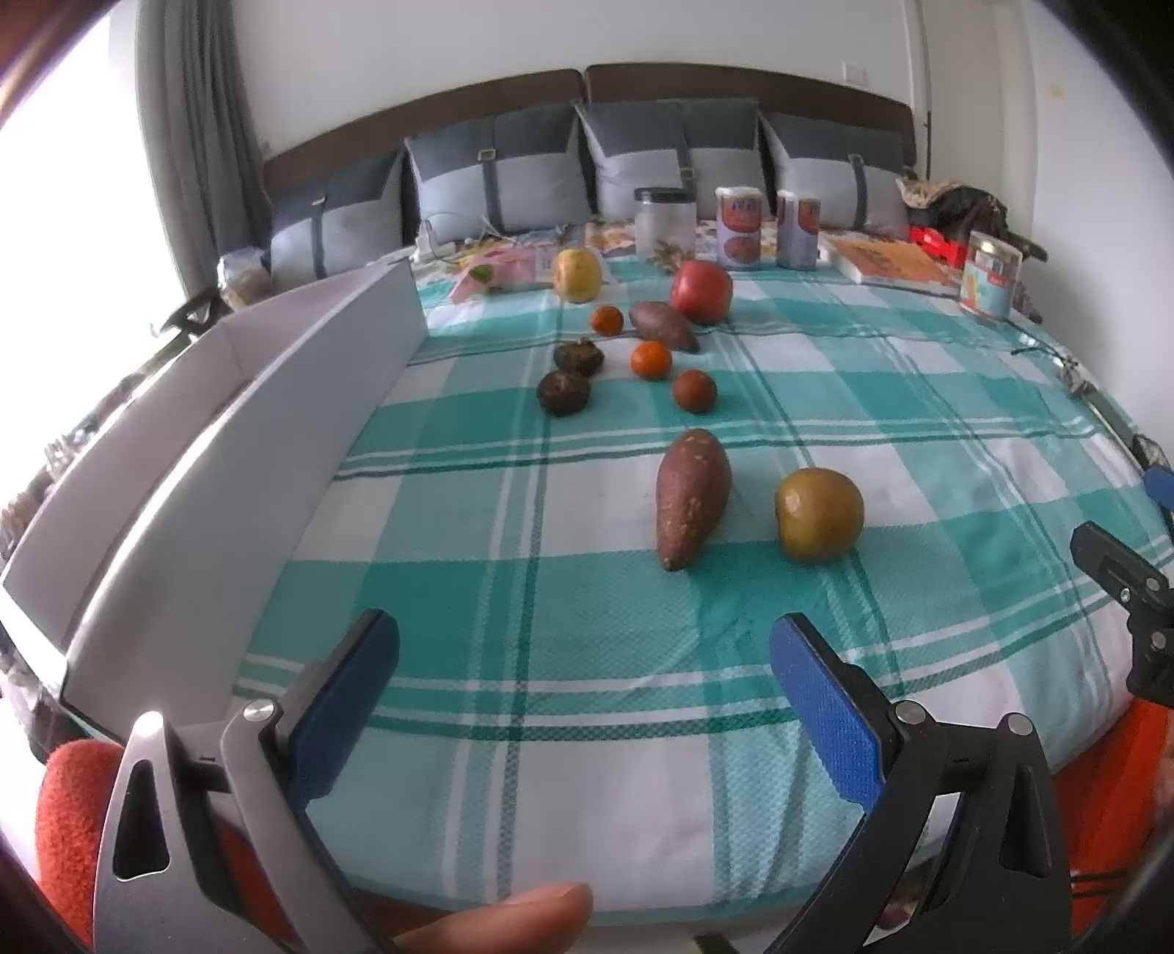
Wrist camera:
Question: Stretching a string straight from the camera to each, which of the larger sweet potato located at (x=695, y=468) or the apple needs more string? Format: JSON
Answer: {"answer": "the apple"}

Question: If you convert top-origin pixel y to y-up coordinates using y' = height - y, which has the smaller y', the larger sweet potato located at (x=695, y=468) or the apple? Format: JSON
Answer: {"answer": "the larger sweet potato"}

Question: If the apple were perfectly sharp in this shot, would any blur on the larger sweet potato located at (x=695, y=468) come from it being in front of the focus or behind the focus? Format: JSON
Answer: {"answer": "in front of the focus"}

